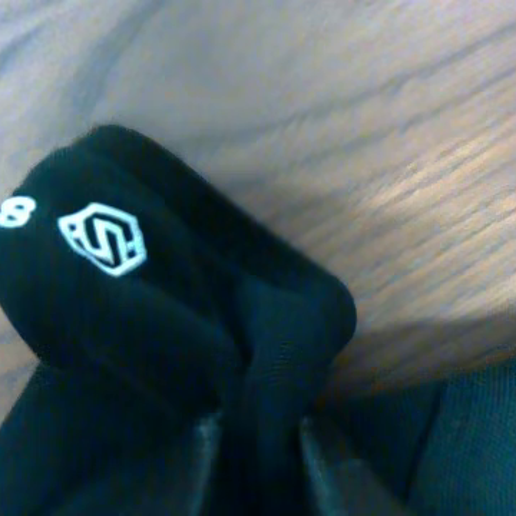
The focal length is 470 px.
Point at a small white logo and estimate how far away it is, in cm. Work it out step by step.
Location: (13, 214)
Endpoints: (2, 226), (28, 196)
Span in the image = sqrt((28 - 2)^2 + (226 - 196)^2) = 40 px
Actual span: about 1.0 cm
Depth = focal length * actual span / span in the image = 470 * 1.0 / 40 = 11.8 cm
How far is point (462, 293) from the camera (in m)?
0.117
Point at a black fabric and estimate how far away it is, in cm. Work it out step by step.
Location: (175, 344)
Endpoints: (9, 318), (340, 348)
Span in the image = sqrt((340 - 9)^2 + (348 - 318)^2) = 332 px
Actual span: about 8.6 cm
Depth = focal length * actual span / span in the image = 470 * 8.6 / 332 = 12.2 cm
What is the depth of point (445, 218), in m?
0.121
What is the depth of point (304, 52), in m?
0.135
